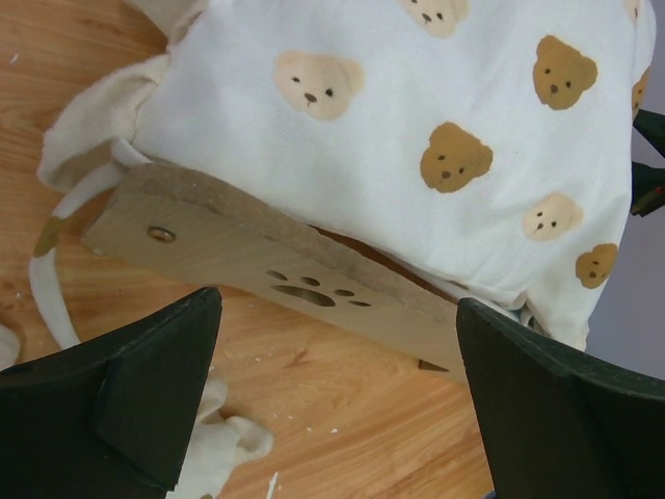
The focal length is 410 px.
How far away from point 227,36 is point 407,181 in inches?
4.00

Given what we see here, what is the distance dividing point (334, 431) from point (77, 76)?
1.041ft

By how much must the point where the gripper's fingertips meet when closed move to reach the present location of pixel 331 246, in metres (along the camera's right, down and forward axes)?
(-0.002, -0.021, 0.024)

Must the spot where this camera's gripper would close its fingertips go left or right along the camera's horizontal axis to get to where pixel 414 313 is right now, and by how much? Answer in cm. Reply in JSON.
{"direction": "right", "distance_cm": 4.1}

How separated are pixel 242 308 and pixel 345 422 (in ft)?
0.454

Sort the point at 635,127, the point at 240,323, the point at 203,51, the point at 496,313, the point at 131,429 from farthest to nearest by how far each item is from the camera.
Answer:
the point at 635,127, the point at 240,323, the point at 203,51, the point at 496,313, the point at 131,429

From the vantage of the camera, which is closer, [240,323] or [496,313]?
[496,313]

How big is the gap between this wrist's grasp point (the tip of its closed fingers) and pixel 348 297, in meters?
0.064

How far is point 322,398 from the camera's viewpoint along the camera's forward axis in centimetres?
33.6

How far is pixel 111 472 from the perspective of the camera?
0.268ft

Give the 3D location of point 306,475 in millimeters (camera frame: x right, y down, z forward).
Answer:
(-26, 175, 318)

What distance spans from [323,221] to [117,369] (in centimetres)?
11.6

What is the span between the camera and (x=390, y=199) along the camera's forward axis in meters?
0.196

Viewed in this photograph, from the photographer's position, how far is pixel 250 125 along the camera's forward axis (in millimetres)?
162

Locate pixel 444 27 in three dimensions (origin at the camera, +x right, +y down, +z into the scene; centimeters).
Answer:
(5.0, -10.6, 18.9)

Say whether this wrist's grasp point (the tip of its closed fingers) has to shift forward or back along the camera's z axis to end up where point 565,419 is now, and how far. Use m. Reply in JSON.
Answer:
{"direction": "back", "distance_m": 0.072}

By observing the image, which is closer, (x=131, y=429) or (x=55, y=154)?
(x=131, y=429)

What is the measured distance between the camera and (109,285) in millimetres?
247

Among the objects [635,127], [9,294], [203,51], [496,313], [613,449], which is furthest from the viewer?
[635,127]

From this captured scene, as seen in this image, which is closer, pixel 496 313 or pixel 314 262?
pixel 496 313

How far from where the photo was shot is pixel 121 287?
0.251m

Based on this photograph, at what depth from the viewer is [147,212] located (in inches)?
6.07

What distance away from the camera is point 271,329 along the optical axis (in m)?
0.314

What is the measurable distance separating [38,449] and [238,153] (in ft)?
0.399

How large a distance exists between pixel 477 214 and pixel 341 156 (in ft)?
0.295

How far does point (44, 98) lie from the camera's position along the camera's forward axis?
236 mm

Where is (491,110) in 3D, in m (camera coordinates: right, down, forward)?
(0.077, -0.072, 0.204)
